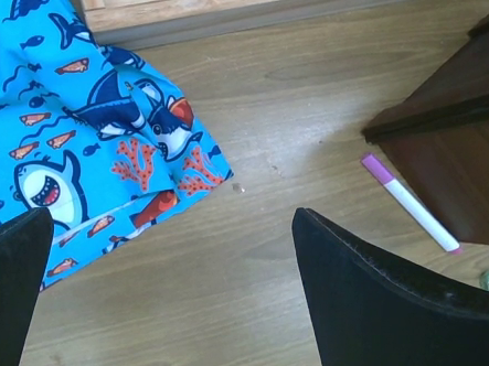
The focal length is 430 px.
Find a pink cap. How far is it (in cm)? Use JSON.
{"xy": [376, 169], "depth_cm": 38.5}
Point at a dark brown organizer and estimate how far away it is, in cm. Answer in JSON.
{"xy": [457, 139], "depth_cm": 31.1}
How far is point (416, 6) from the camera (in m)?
0.421
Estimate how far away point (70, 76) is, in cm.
30.8
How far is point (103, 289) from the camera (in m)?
0.339
